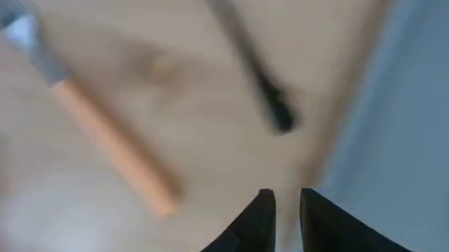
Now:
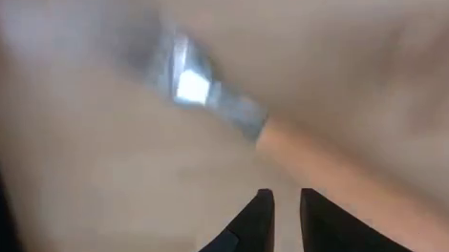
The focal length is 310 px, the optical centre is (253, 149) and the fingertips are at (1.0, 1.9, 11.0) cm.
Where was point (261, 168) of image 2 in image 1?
[53, 105]
